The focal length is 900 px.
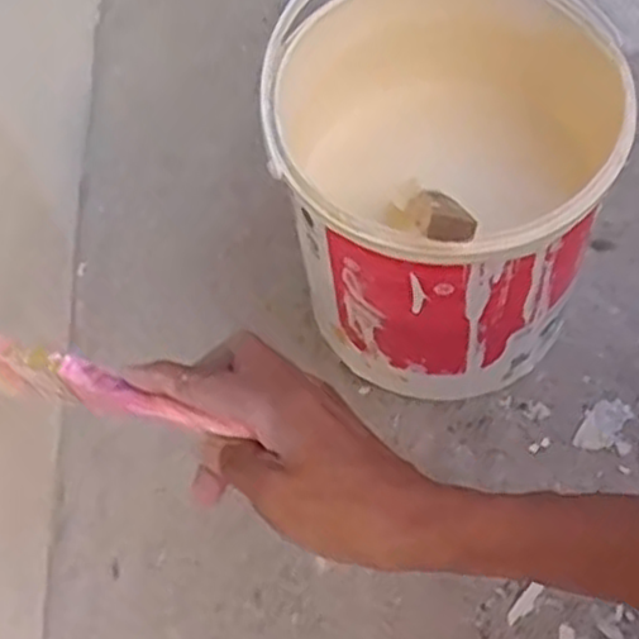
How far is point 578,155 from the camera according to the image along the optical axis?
522 millimetres

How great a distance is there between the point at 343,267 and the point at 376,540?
16.0 centimetres

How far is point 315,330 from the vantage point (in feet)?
1.987

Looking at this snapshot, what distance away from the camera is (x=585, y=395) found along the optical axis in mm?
564

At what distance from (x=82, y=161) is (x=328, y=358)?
239 mm

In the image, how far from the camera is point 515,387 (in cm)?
56.9

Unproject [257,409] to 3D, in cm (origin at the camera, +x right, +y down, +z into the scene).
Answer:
(-2.6, 3.9, 38.8)

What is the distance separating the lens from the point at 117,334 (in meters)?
0.622

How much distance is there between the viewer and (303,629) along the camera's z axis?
1.708 feet

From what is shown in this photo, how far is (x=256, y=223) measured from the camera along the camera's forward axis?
0.656 m

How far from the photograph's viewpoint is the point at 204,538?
0.552 meters

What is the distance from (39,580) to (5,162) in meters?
0.246

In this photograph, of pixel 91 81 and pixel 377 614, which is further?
pixel 91 81

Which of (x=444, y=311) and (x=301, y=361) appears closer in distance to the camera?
(x=444, y=311)

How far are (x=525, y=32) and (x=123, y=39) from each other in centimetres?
37.0

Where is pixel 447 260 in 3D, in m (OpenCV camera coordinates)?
(0.061, -0.028, 0.426)

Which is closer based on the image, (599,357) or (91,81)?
(599,357)

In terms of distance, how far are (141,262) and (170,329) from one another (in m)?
0.059

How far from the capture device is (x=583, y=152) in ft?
1.704

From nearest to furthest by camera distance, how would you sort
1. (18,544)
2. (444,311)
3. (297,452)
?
(297,452), (444,311), (18,544)

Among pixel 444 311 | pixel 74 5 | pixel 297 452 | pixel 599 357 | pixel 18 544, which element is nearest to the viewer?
pixel 297 452

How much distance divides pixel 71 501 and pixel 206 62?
1.196 ft

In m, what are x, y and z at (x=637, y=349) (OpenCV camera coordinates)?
(0.208, 0.020, 0.577)
